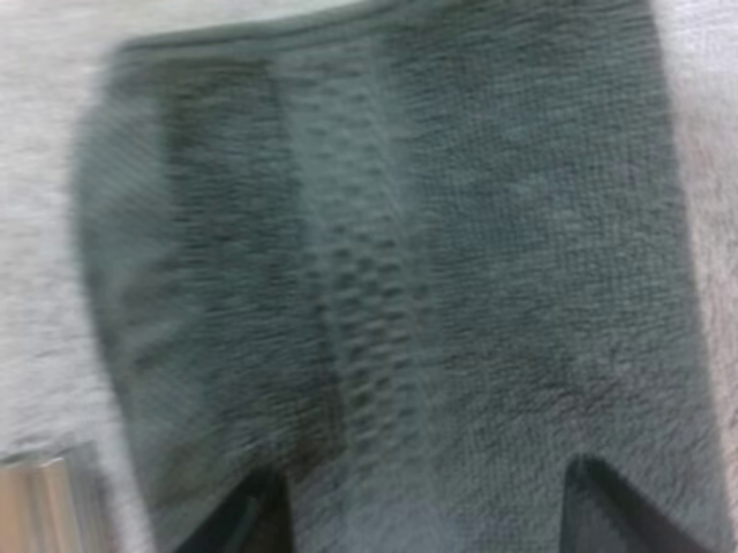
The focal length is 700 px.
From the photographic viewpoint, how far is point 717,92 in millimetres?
144

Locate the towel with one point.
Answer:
(460, 252)
